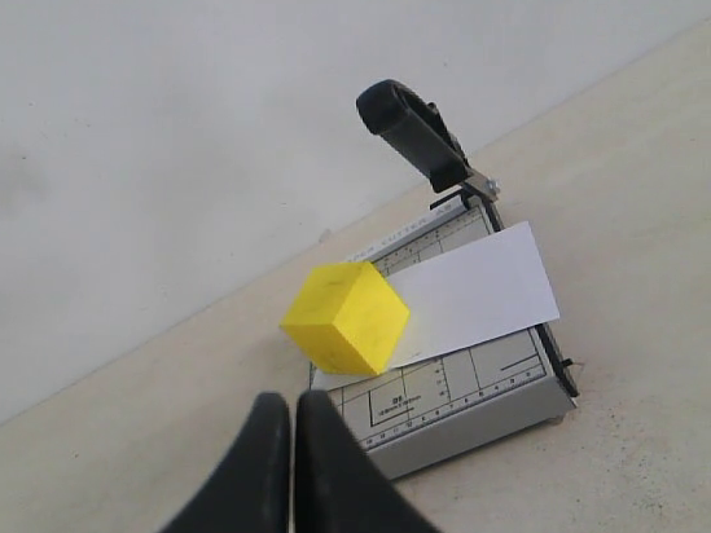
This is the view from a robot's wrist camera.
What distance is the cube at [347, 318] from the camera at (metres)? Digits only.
0.44
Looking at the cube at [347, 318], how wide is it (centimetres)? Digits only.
8
